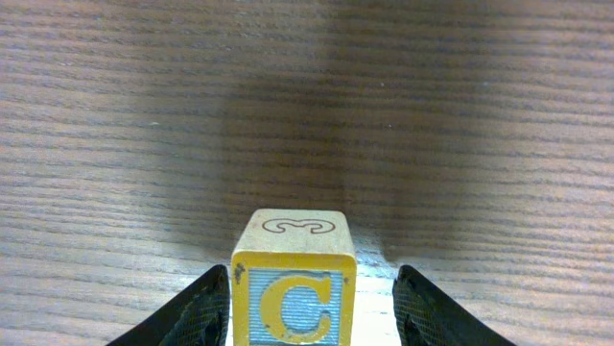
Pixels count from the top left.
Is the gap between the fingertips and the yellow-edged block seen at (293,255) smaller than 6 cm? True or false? true
